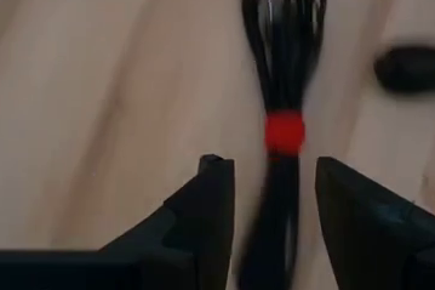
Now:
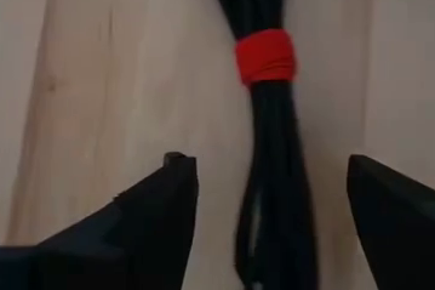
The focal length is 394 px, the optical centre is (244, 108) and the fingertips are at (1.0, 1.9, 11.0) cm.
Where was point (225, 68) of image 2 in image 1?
[252, 136]
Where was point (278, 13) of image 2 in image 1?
[299, 101]
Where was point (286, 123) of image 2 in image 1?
[292, 183]
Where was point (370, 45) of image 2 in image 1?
[352, 139]
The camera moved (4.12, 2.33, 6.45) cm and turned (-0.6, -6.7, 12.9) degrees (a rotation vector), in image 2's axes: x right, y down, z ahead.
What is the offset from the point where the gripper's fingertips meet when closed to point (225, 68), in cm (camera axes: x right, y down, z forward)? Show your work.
Same point in image 1: (252, 136)
Lens distortion: small
Without the rotation = (252, 136) rotated by (0.6, 6.7, -12.9) degrees = (304, 124)
Parallax in x = 304 − 225 = 79 px
Pixels from centre = 304 − 244 = 60 px
Depth = (focal length × move right − pixels from centre × move ahead) ÷ parallax = (394 × 4.12 − 60 × 6.45) ÷ 79 = (1623.28 − 387) ÷ 79 = 1236.28 ÷ 79 = 15.6 cm
Right of the camera = (x − centre x) × depth ÷ focal length = (225 − 244) × 15.6 ÷ 394 = -0.8 cm
Down from the camera = (y − centre y) × depth ÷ focal length = (68 − 108) × 15.6 ÷ 394 = -1.6 cm
From the fingertips = (right, down, depth) − fingertips = (-0.8, -1.6, 15.6) − (1.0, 1.9, 11.0) = (-1.8, -3.5, 4.6) cm
If I closed now, would that point be between the fingertips? no
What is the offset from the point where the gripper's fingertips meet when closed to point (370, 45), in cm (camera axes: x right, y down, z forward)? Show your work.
Same point in image 1: (352, 139)
Lens distortion: small
Without the rotation = (352, 139) rotated by (0.6, 6.7, -12.9) degrees = (407, 105)
Parallax in y = 105 − 45 = 60 px
Pixels from centre = 105 − 108 = -3 px
Depth = (focal length × move down − pixels from centre × move ahead) ÷ parallax = (394 × 2.33 − (-3) × 6.45) ÷ 60 = (918.02 − (-19.35)) ÷ 60 = 937.37 ÷ 60 = 15.6 cm
Right of the camera = (x − centre x) × depth ÷ focal length = (370 − 244) × 15.6 ÷ 394 = 5.0 cm
Down from the camera = (y − centre y) × depth ÷ focal length = (45 − 108) × 15.6 ÷ 394 = -2.5 cm
From the fingertips = (right, down, depth) − fingertips = (5.0, -2.5, 15.6) − (1.0, 1.9, 11.0) = (4.0, -4.4, 4.6) cm
If I closed now, would that point be between the fingertips? no
